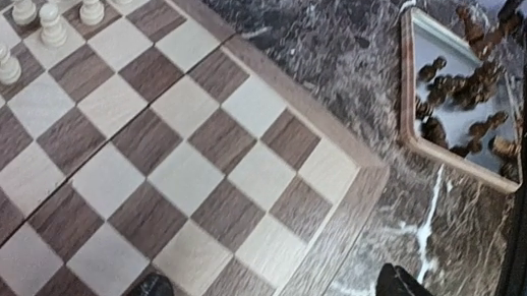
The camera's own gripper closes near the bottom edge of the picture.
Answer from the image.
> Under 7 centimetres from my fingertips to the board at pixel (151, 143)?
no
